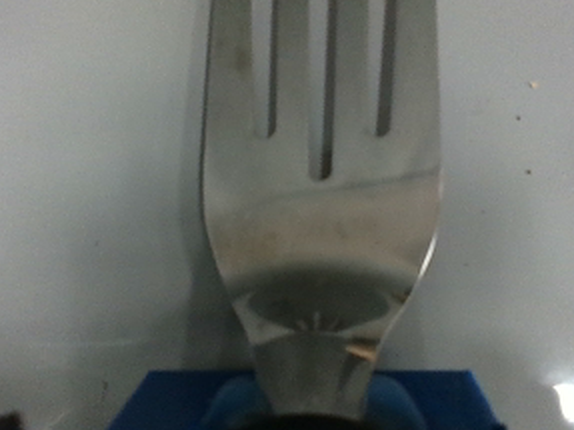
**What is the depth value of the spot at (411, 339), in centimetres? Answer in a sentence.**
The estimated depth of the spot at (411, 339) from the camera is 10.6 cm.

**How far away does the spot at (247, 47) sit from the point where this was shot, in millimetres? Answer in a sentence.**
The depth of the spot at (247, 47) is 111 mm.

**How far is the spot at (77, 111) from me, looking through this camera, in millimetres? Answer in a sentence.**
The camera sees the spot at (77, 111) at a depth of 121 mm.

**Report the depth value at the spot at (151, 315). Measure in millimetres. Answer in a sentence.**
From where the picture was taken, the spot at (151, 315) is about 109 mm away.

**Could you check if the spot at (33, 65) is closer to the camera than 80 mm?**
no

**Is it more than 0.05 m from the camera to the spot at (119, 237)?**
yes

